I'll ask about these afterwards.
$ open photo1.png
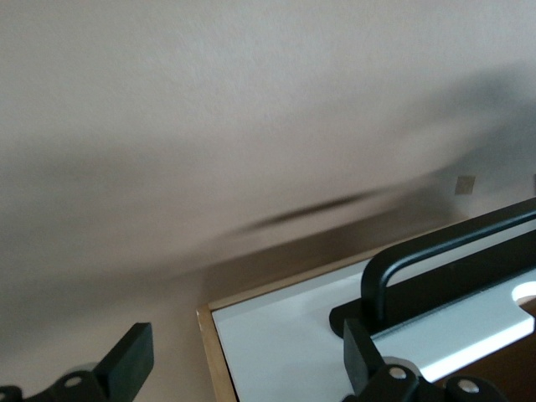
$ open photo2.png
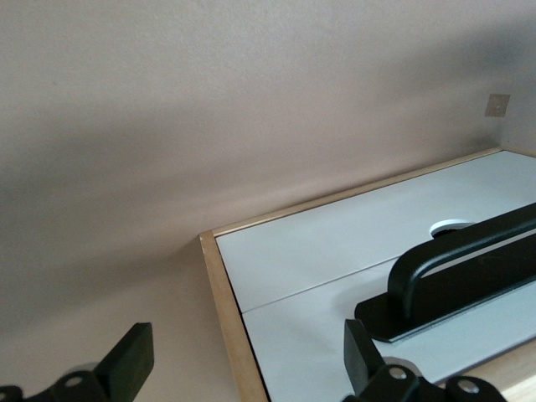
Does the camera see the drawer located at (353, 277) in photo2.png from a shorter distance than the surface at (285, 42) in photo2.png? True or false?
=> True
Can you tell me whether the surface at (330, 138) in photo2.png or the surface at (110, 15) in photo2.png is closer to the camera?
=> The surface at (110, 15) in photo2.png
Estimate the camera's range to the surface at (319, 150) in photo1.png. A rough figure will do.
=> 31cm
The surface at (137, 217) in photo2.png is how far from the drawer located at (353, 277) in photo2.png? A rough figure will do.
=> 18cm
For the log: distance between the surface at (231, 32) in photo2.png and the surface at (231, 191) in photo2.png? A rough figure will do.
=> 12cm
